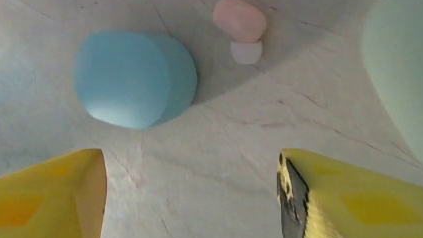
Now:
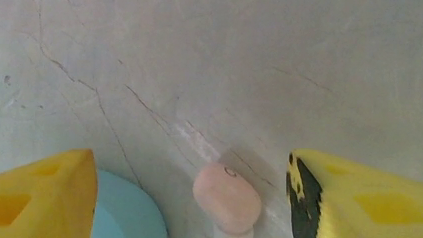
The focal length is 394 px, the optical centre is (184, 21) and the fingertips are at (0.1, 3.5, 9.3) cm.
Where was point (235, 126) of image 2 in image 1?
out of view
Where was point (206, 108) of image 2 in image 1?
out of view
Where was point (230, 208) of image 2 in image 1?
[241, 22]
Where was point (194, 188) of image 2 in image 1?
[213, 14]
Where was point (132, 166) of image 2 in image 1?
[168, 26]
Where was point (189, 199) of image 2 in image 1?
[213, 41]
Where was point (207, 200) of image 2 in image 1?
[223, 19]
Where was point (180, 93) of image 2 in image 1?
out of view
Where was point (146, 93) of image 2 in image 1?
out of view
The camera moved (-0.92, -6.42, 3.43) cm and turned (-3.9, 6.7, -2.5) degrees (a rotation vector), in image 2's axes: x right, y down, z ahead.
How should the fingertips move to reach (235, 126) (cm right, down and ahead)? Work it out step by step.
In image 1: out of view, so can't triangulate
Estimated depth ≈ 12.6 cm
Right of the camera = (x - centre x) * depth / focal length = (235 - 184) * 12.6 / 394 = 1.6 cm
Down from the camera = (y - centre y) * depth / focal length = (126 - 21) * 12.6 / 394 = 3.4 cm
From the fingertips = (right, down, depth) - fingertips = (1.6, 3.4, 12.6) - (0.1, 3.5, 9.3) = (1.5, -0.1, 3.3) cm
Would closing now pinch that exact spot? no
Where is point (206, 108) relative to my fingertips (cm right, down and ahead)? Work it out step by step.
In image 1: out of view, so can't triangulate
Estimated depth ≈ 13.1 cm
Right of the camera = (x - centre x) * depth / focal length = (206 - 184) * 13.1 / 394 = 0.7 cm
Down from the camera = (y - centre y) * depth / focal length = (108 - 21) * 13.1 / 394 = 2.9 cm
From the fingertips = (right, down, depth) - fingertips = (0.7, 2.9, 13.1) - (0.1, 3.5, 9.3) = (0.6, -0.6, 3.8) cm
Would closing now pinch that exact spot? no
